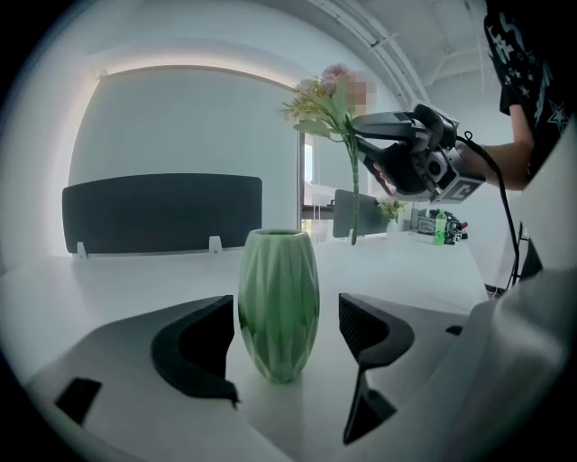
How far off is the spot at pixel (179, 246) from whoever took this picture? It's about 355 mm away.
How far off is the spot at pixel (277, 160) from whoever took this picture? It's about 644 mm away.
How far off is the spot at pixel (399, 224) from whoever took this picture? It's about 1218 mm away.
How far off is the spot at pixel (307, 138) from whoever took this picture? It's about 834 mm away.
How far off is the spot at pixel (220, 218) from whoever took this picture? It's about 398 mm away.
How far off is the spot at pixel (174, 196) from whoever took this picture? It's about 326 mm away.
